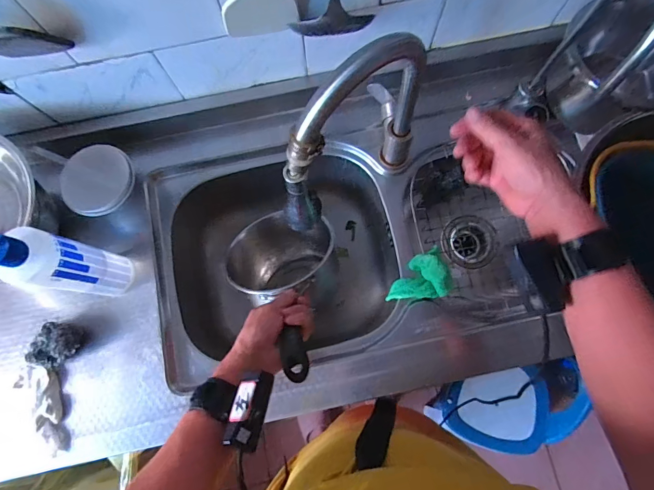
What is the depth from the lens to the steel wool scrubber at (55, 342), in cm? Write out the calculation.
Edges: (29, 344), (84, 344)
True span across the line of sight: about 8.2 cm
Span in the image = 84 - 29 = 55 px
Focal length: about 370 px
Depth = focal length * true span / span in the image = 370 * 8.2 / 55 = 55.2 cm
